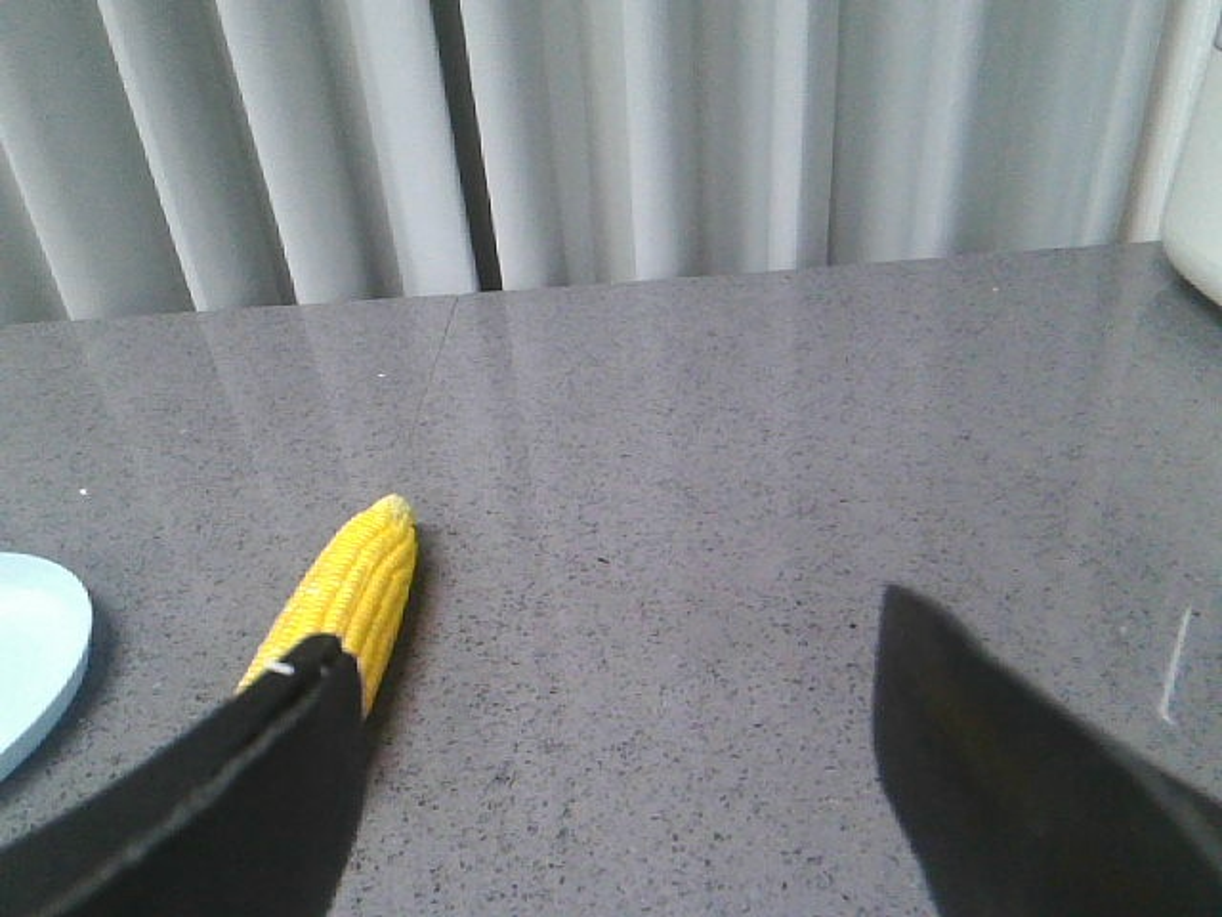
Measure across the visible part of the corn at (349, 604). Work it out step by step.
Actual size ~ 4.7 cm
Endpoints: (298, 585), (400, 623)
Size in the image = sqrt((400 - 298)**2 + (623 - 585)**2) = 109 px
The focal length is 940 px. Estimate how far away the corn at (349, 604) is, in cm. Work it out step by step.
Distance = focal length * actual size / size in the image = 940 * 4.7 / 109 = 40.5 cm
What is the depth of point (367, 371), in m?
0.679
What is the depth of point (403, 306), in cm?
77.6
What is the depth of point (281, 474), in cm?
57.1
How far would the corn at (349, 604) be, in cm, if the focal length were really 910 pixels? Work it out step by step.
Distance = focal length * actual size / size in the image = 910 * 4.7 / 109 = 39.2 cm
